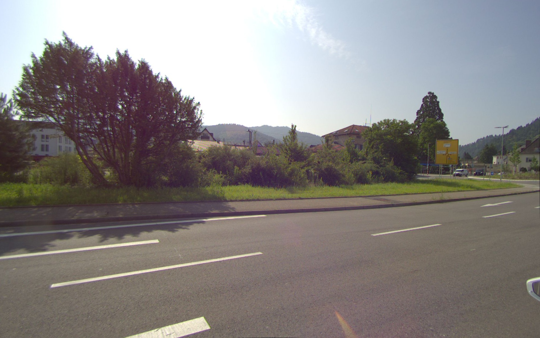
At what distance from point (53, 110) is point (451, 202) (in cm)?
1853

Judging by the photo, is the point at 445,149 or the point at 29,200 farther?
the point at 445,149

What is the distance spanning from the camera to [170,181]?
531 inches

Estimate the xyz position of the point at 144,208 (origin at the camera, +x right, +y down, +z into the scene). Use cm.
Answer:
(-402, 114, 871)

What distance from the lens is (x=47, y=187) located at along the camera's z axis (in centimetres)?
1019

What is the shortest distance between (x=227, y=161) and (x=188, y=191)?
5.73 meters

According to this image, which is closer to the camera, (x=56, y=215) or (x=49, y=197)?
(x=56, y=215)

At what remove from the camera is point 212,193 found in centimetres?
1142

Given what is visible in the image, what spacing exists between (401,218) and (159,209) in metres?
7.76

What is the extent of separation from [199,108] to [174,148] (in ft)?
11.9

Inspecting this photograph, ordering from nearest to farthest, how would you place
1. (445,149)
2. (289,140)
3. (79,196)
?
(79,196) → (289,140) → (445,149)

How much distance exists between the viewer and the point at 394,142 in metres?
29.6

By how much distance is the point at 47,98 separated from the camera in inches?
401

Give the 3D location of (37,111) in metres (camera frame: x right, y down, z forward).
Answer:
(-8.59, -2.11, 10.16)

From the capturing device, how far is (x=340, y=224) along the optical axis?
791 cm

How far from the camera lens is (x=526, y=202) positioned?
48.4 ft

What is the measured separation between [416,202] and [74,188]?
15.2 meters

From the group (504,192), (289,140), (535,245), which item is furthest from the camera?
(504,192)

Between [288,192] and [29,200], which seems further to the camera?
[288,192]

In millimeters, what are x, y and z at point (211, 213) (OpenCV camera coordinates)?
(-1972, 1321, 8935)

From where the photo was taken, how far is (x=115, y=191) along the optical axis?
10.8 m

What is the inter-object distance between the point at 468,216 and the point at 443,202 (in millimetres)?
4579

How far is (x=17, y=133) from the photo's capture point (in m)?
12.9
